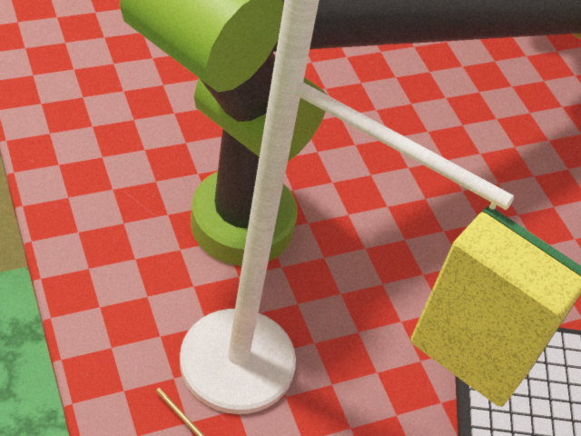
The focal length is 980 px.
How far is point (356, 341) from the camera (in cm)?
92.3
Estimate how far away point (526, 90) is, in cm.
117.8
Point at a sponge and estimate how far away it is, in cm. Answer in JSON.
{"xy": [497, 304], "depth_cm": 55.9}
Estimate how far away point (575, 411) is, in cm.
88.7
